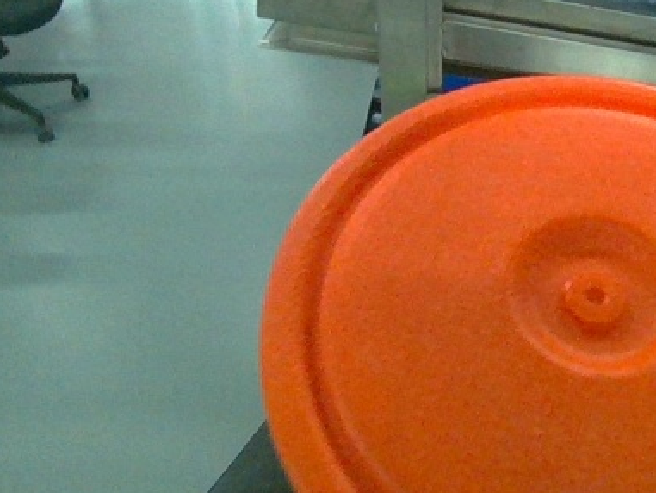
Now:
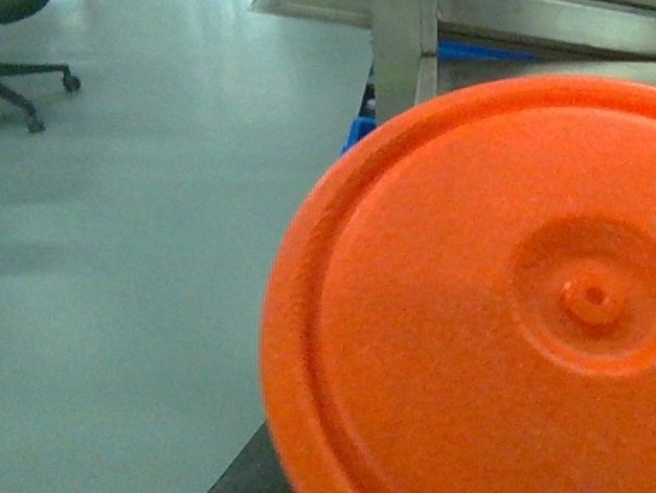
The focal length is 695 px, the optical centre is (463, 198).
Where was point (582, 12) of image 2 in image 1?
[583, 50]
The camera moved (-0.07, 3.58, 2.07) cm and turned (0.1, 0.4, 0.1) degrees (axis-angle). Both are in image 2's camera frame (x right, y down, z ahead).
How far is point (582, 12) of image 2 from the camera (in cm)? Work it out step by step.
Same point in image 1: (583, 50)
Lens distortion: small
Without the rotation = (583, 50) rotated by (-0.1, -0.4, -0.1) degrees = (578, 51)
Disparity in y = 51 - 12 = 39 px
Pixels from centre = 51 - 198 = -147 px
Depth = (focal length * move down - pixels from centre * move ahead) / disparity = (695 * 3.58 - (-147) * 2.07) / 39 = (2488.1 - (-304.29)) / 39 = 2792.39 / 39 = 71.6 cm
